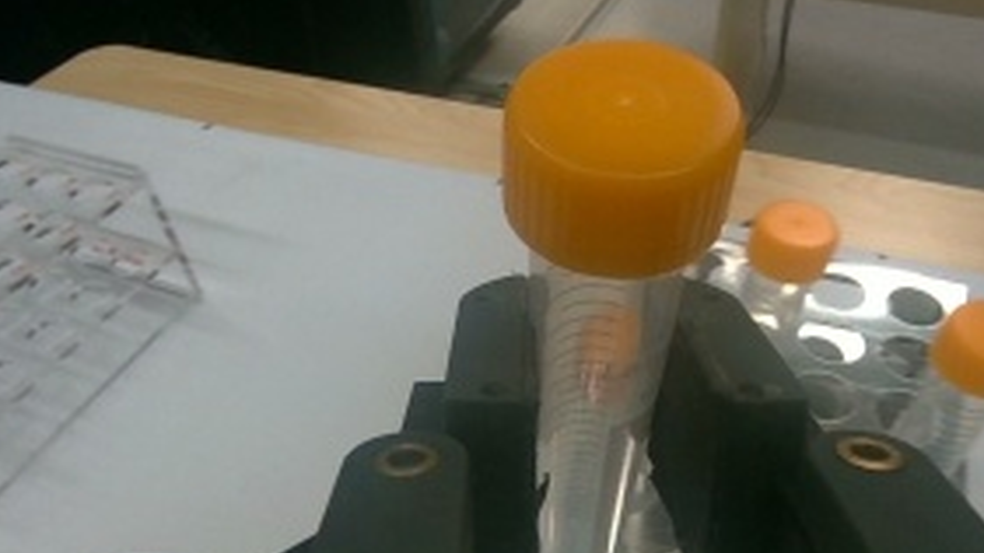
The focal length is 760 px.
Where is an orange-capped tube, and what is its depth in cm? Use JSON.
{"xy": [625, 124], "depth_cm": 5.7}
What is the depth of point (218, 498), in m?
0.289
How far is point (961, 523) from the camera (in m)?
0.064
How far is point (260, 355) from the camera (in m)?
0.339
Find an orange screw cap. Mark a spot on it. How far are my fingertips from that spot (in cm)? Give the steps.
Where the fingertips would meet: pixel (598, 394), depth ≈ 11.2 cm
Orange screw cap: pixel (793, 229), depth ≈ 18.3 cm
Forward = object depth - fingertip depth = 18.3 - 11.2 = 7.1 cm
Right of the fingertips ≈ 5.3 cm
Down from the fingertips ≈ -3.6 cm
Total distance = √(forward² + right² + down²) = √(7.1² + 5.3² + (-3.6)²) = 9.6 cm
